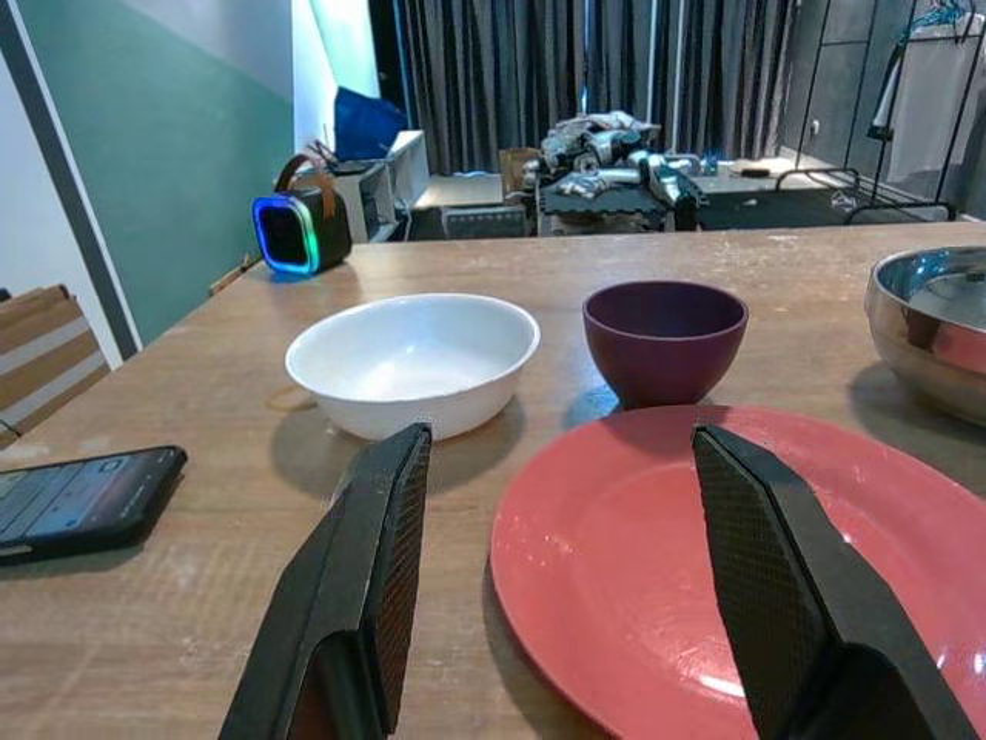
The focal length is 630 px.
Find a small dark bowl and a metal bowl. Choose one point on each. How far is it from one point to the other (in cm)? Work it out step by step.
Small dark bowl: pixel (655, 358), depth ≈ 35.4 cm
Metal bowl: pixel (912, 343), depth ≈ 34.9 cm
Difference across the image ≈ 14.2 cm
Depth difference = 35.4 - 34.9 = 0.5 cm
Distance = √(difference across the image² + depth difference²) = √(14.2² + 0.5²) = 14.2 cm
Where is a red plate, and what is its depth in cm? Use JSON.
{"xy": [601, 554], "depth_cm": 26.4}
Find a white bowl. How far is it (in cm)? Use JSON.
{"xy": [439, 358], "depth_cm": 44.7}
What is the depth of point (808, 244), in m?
0.686
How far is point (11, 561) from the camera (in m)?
0.300
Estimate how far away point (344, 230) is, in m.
0.708
